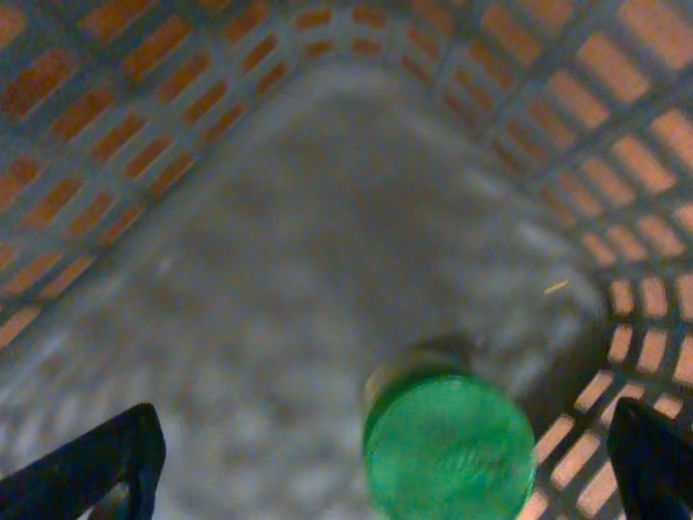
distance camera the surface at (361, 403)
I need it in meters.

0.256m

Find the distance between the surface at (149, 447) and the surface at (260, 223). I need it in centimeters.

17.9cm

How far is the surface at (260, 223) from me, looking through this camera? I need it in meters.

0.264m

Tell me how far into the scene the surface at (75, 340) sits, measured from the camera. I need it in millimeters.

263mm

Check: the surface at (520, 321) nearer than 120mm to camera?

no

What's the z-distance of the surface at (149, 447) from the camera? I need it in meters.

0.094m

